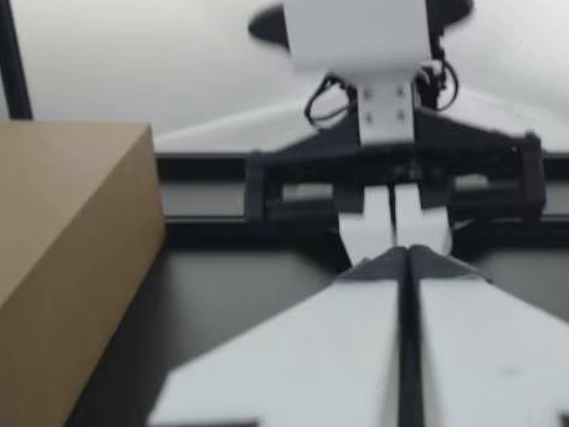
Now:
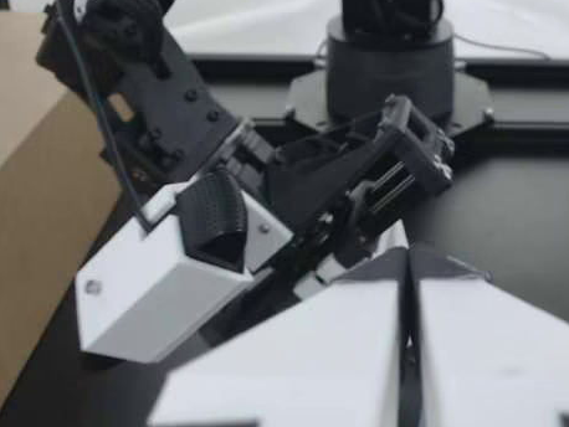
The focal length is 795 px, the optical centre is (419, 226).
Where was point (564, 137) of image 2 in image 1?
[563, 228]
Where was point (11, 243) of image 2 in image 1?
[37, 346]
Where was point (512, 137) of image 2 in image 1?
[513, 229]
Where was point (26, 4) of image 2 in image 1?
[49, 109]
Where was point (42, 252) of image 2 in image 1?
[65, 353]
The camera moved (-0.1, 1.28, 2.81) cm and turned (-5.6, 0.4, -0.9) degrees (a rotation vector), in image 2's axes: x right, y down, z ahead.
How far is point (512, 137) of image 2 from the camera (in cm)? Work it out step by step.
Same point in image 1: (513, 229)
Lens distortion: small
Without the rotation = (513, 229) rotated by (5.6, -0.4, 0.9) degrees = (508, 153)
Parallax in y = 153 − 137 = 16 px
Pixels from centre = 153 − 226 = -73 px
Depth = (focal length × move down − pixels from centre × move ahead) ÷ parallax = (795 × 1.28 − (-73) × 2.81) ÷ 16 = (1017.6 − (-205.13)) ÷ 16 = 1222.73 ÷ 16 = 76.4 cm
